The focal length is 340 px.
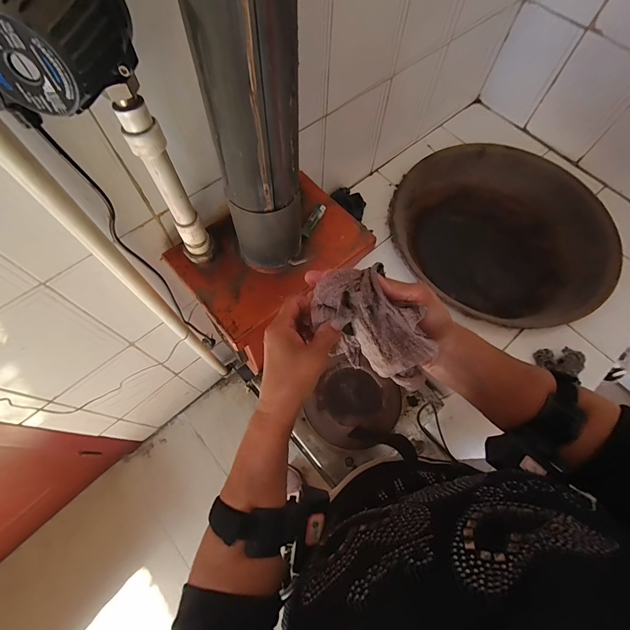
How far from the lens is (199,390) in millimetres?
1358

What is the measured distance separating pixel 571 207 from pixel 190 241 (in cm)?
104.2

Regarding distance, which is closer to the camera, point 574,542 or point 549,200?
point 574,542

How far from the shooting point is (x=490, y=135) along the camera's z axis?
1.18m

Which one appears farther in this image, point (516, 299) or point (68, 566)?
point (68, 566)

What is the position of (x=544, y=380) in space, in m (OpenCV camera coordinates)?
(0.217, 0.062, 0.321)

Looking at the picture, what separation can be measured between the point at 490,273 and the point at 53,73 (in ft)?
3.43

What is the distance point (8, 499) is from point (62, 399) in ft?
1.50

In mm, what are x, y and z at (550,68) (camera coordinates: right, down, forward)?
(667, -698, 961)

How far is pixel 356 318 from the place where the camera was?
328 mm

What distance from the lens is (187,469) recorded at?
1.31 m

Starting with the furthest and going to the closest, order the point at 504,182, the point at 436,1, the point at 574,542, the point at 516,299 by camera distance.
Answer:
the point at 504,182, the point at 516,299, the point at 436,1, the point at 574,542

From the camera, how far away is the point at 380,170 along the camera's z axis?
101.5cm

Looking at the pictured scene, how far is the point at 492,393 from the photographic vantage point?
1.073 feet

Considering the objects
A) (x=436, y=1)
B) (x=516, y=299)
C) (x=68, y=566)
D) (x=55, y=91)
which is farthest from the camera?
(x=68, y=566)

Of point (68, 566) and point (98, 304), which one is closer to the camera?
point (98, 304)

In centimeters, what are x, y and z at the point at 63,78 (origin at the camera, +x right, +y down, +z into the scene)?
(-19.0, -17.8, 25.6)

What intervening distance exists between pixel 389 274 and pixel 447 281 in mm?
259

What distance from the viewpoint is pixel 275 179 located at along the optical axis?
44.1cm

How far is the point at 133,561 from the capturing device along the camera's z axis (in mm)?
1237

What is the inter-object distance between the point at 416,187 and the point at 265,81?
79.7 centimetres

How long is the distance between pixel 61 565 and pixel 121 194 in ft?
4.49

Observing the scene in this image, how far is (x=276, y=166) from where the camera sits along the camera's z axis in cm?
42.2
